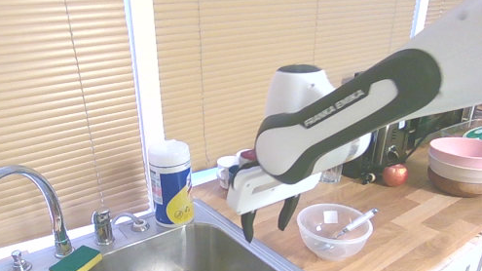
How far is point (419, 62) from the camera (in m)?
0.375
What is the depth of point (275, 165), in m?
0.525
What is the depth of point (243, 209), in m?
0.690
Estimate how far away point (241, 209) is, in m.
0.687
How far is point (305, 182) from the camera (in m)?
0.742
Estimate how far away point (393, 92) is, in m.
0.394
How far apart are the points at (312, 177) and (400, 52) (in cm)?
37.6
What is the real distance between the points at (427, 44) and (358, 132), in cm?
10.7
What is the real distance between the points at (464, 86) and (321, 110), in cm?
14.0
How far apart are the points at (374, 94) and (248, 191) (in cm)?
30.3
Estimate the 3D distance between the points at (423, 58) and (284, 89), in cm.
23.6
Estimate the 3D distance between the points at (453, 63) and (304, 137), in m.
0.171
